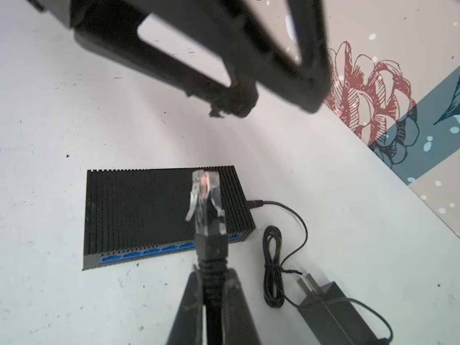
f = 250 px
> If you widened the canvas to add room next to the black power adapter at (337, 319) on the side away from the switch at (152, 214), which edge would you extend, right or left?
Right.
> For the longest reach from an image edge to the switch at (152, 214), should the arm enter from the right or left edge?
Right.
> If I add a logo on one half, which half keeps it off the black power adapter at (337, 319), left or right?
Left.
